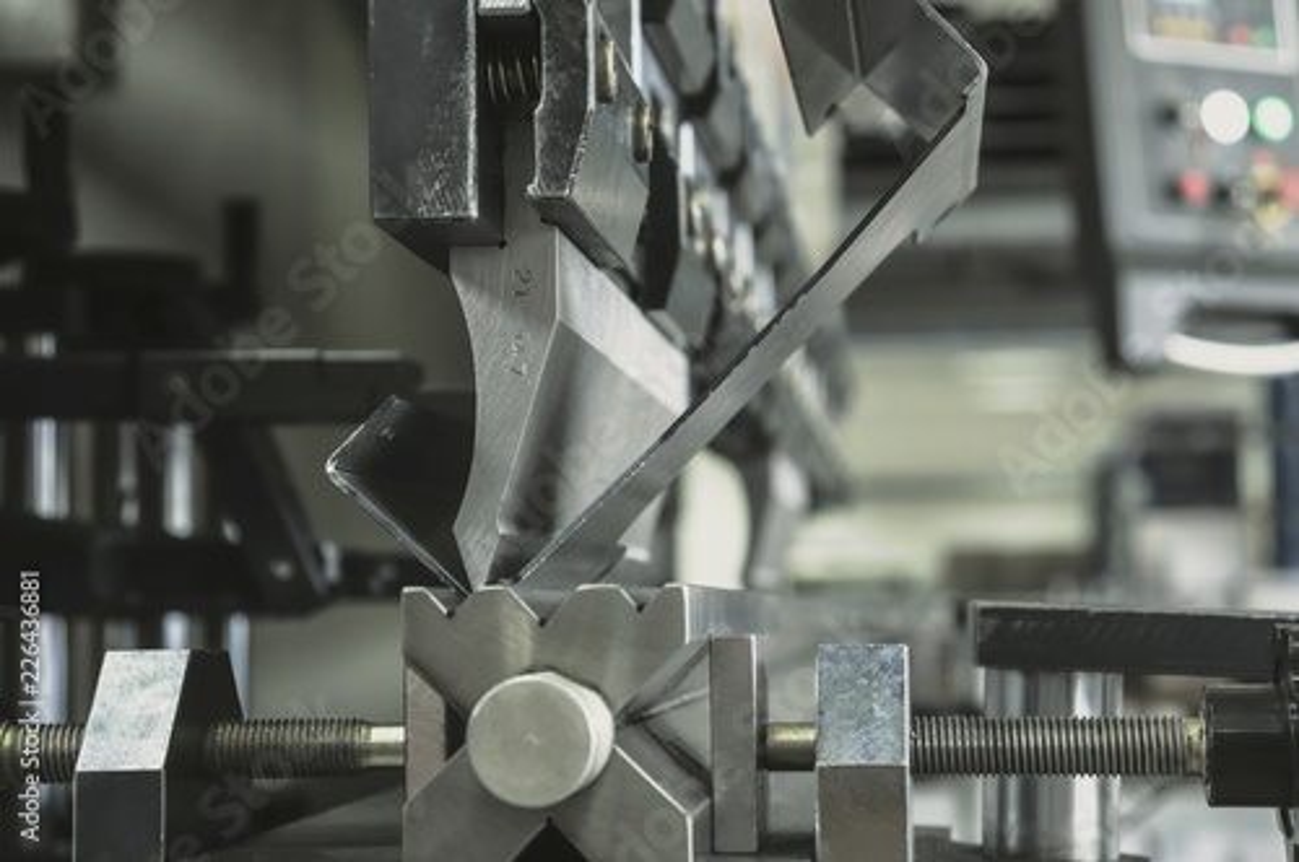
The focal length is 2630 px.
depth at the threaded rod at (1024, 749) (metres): 0.541
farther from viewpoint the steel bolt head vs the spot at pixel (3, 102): spot at pixel (3, 102)
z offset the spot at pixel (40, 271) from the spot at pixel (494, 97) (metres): 0.145
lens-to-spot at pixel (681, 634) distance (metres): 0.495
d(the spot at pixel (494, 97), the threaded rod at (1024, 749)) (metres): 0.174
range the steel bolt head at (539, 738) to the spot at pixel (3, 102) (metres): 0.265
